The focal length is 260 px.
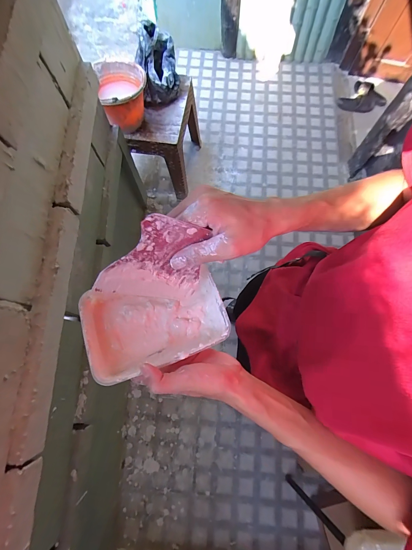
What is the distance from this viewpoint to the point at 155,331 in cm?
34.4

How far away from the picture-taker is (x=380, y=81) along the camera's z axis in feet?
5.92

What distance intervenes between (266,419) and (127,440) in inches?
48.44

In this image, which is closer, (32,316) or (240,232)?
(240,232)

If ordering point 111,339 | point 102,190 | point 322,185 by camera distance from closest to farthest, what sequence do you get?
point 111,339
point 102,190
point 322,185

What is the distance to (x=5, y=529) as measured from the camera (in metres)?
0.51

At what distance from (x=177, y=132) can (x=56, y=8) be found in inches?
23.12

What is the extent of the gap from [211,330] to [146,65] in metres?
1.24

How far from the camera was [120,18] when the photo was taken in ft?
5.90

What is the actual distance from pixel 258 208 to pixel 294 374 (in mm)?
257

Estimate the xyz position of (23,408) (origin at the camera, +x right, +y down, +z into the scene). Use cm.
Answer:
(-39.6, 28.9, 56.1)

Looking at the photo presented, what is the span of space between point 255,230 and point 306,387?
204 mm

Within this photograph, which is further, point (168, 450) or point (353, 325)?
point (168, 450)

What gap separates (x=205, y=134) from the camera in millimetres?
1713

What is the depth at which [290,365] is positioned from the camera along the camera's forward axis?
0.39 metres

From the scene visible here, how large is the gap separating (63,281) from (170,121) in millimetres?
938

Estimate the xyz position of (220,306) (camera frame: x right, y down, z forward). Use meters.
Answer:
(0.019, 0.041, 0.339)

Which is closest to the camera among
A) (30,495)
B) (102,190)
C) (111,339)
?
(111,339)

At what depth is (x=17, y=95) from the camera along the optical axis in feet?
1.66

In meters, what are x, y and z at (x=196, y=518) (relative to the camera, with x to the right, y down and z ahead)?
(-0.043, 1.094, 1.166)

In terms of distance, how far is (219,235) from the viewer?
0.26m

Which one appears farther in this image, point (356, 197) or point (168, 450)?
point (168, 450)

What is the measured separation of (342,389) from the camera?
0.859 feet
